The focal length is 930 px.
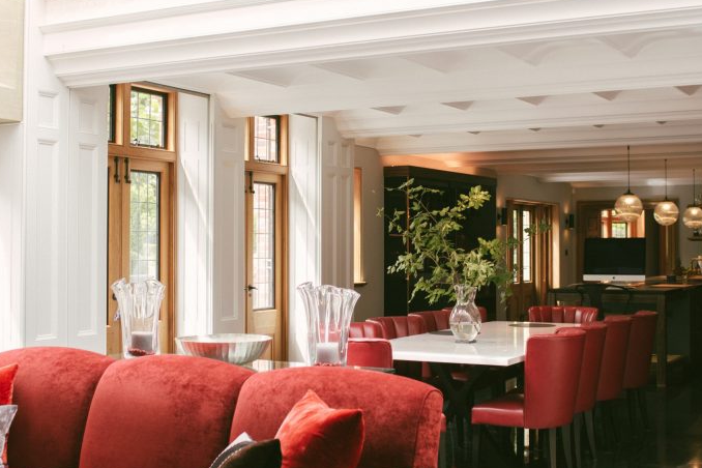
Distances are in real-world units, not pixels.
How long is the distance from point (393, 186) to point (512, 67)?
4082 mm

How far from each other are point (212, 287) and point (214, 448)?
4.39 meters

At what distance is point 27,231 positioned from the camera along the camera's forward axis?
6556 mm

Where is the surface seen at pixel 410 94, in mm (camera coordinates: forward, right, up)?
(7596, 489, 1141)

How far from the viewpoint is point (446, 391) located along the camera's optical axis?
20.9ft

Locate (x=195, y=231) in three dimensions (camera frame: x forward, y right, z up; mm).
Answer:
(8111, -1336, 23)

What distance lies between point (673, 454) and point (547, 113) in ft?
11.4

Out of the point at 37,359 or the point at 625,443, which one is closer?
the point at 37,359

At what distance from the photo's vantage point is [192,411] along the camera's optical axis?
3.82m

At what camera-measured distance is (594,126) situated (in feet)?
32.4

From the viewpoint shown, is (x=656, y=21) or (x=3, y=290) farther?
(x=3, y=290)

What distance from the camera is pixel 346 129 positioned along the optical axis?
391 inches

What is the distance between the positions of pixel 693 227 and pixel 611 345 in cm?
828

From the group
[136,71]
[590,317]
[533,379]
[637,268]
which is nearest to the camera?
[533,379]

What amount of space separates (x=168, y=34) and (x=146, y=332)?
2.29m

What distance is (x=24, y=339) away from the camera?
6.53m

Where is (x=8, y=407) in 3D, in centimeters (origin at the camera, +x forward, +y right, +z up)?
(414, -148, -75)

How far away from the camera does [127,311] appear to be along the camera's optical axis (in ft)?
15.2

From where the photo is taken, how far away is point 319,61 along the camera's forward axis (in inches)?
229

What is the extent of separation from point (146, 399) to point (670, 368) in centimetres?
746

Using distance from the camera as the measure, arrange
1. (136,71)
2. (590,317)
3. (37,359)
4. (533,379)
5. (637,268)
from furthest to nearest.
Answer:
(637,268)
(590,317)
(136,71)
(533,379)
(37,359)

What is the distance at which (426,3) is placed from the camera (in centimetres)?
514

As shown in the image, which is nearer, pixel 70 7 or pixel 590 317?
pixel 70 7
